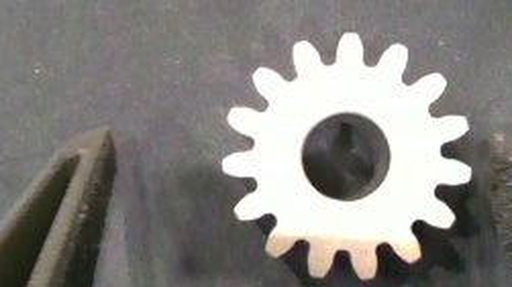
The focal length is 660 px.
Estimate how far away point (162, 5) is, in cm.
13.9
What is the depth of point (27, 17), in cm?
14.0
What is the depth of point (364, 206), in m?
0.114
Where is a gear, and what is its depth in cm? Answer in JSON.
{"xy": [351, 90], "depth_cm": 11.5}
